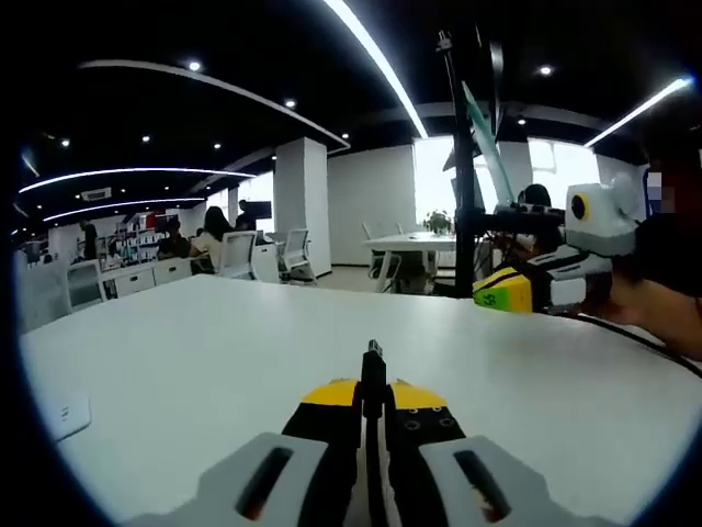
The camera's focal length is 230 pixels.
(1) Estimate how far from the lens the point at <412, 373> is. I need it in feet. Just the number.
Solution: 0.6
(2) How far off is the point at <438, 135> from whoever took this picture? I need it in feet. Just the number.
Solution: 13.1
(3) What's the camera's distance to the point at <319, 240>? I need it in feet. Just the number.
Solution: 13.5
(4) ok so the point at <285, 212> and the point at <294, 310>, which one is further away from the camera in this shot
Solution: point at <285, 212>
